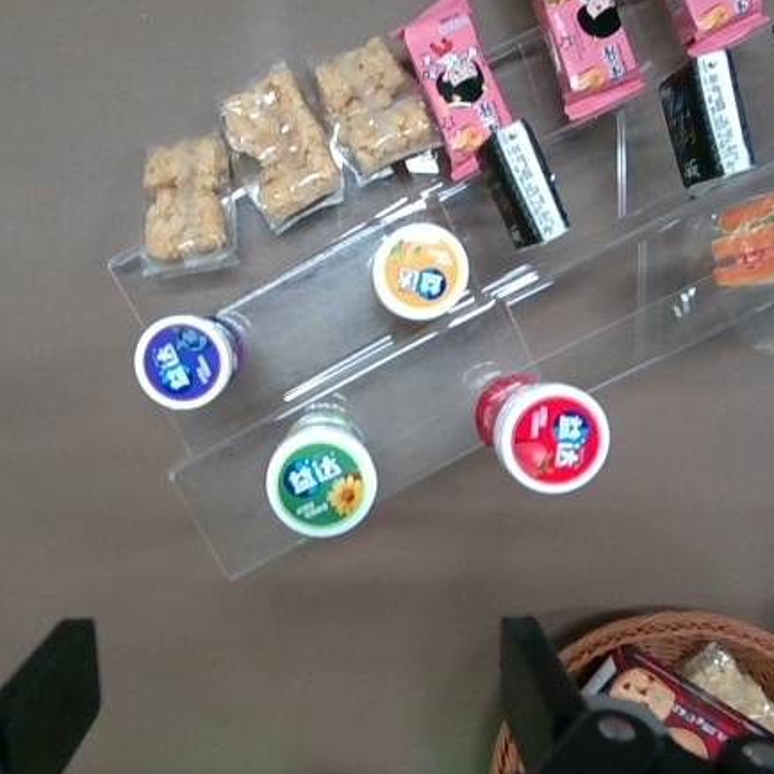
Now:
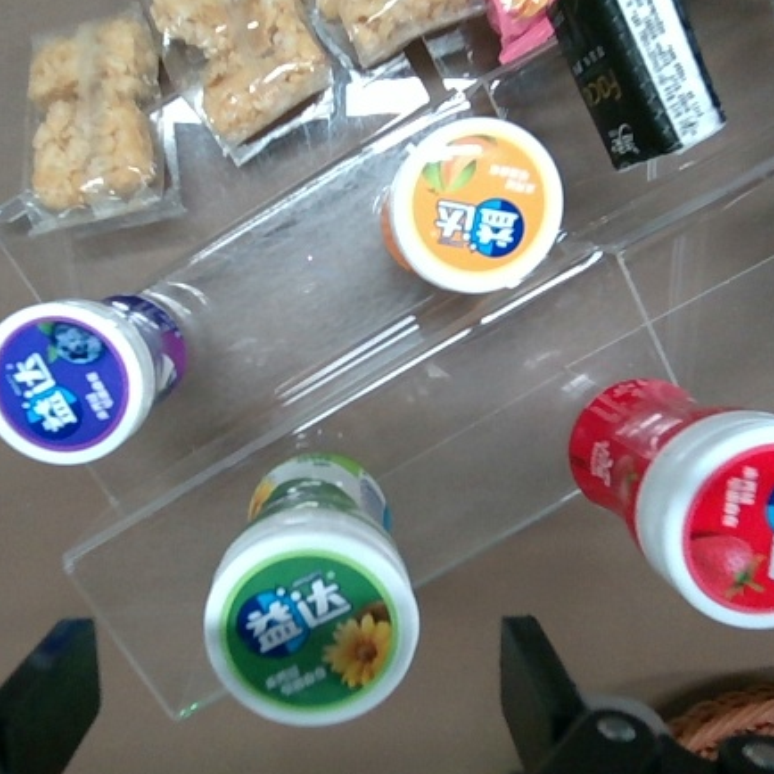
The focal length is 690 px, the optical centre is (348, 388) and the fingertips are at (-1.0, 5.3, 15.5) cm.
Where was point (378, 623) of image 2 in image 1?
[356, 480]
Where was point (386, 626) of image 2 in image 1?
[359, 482]
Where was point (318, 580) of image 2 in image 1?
[326, 456]
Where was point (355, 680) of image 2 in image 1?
[343, 511]
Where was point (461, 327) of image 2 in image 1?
[412, 340]
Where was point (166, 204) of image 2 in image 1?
[228, 258]
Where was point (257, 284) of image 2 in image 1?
[290, 313]
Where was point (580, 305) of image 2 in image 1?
[482, 330]
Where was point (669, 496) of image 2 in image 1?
[505, 420]
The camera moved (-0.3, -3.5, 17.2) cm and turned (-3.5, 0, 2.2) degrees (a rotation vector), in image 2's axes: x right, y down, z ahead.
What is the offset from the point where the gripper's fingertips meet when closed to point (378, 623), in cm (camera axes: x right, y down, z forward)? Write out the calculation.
Match in image 1: (356, 480)
Lens distortion: small
Without the rotation = (356, 480) rotated by (3.5, 0, -2.2) degrees = (359, 437)
Disparity in y = 437 − 623 = -186 px
Pixels from centre = 437 − 388 = 49 px
Depth = (focal length × move down − pixels from centre × move ahead) / disparity = (690 × (-3.5) − 49 × 17.2) / (-186) = (-2415 − 842.8) / (-186) = -3257.8 / (-186) = 17.5 cm
Right of the camera = (x − centre x) × depth / focal length = (378 − 348) × 17.5 / 690 = 0.8 cm
Down from the camera = (y − centre y) × depth / focal length = (623 − 388) × 17.5 / 690 = 6.0 cm
Offset = (right, down, depth) − fingertips = (0.8, 6.0, 17.5) − (-1.0, 5.3, 15.5) = (1.8, 0.7, 2.0) cm
Between the fingers? no
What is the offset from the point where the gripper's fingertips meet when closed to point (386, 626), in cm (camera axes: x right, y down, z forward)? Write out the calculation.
Match in image 1: (359, 482)
Lens distortion: small
Without the rotation = (359, 482) rotated by (3.5, 0, -2.2) degrees = (362, 439)
Disparity in y = 439 − 626 = -187 px
Pixels from centre = 439 − 388 = 51 px
Depth = (focal length × move down − pixels from centre × move ahead) / disparity = (690 × (-3.5) − 51 × 17.2) / (-187) = (-2415 − 877.2) / (-187) = -3292.2 / (-187) = 17.6 cm
Right of the camera = (x − centre x) × depth / focal length = (386 − 348) × 17.6 / 690 = 1.0 cm
Down from the camera = (y − centre y) × depth / focal length = (626 − 388) × 17.6 / 690 = 6.1 cm
Offset = (right, down, depth) − fingertips = (1.0, 6.1, 17.6) − (-1.0, 5.3, 15.5) = (2.0, 0.8, 2.1) cm
Between the fingers? no
